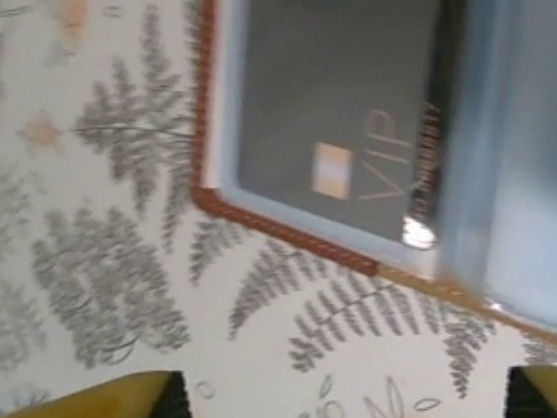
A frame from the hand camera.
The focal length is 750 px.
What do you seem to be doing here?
Probably reaching towards a card holder or wallet lying on a patterned surface.
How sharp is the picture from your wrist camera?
Rather soft and blurry
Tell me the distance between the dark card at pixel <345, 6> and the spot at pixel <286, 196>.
roughly 45 mm
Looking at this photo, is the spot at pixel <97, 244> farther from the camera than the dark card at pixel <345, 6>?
yes
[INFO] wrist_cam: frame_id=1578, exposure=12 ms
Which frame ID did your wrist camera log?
1578
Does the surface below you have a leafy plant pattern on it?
Yes, it does
